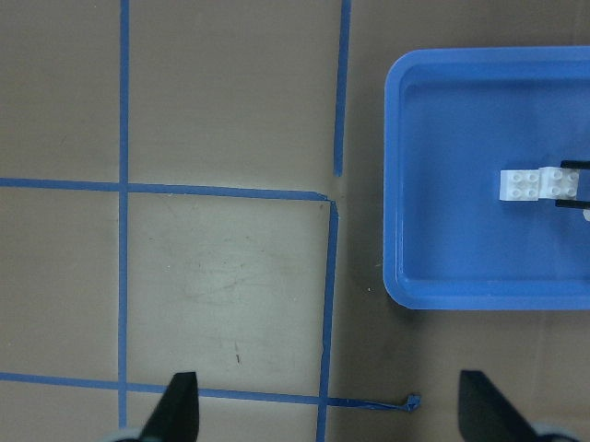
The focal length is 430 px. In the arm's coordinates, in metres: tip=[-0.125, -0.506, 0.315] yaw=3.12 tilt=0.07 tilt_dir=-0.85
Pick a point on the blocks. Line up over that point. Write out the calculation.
Blocks: at (539, 183)
Going straight down, the gripper lands at: (323, 254)
Gap right in the picture: about 0.223 m
Gap up in the picture: about 0.076 m
Picture right, in the arm's axes = (cos(yaw), sin(yaw)) = (cos(3.12), sin(3.12)) = (-1.000, 0.022)
Picture up, in the arm's axes = (-sin(yaw), cos(yaw)) = (-0.022, -1.000)
Move = gap right * picture right + gap up * picture up = 0.223 * (-1.000, 0.022) + 0.076 * (-0.022, -1.000) = (-0.225, -0.071) m
New position = tip + move = (-0.125, -0.506) + (-0.225, -0.071) = (-0.350, -0.577) m
Length of the move = sqrt((-0.225)^2 + (-0.071)^2) = 0.236 m
Lined up already (within 0.02 m)? 0.236 >= 0.02, so no
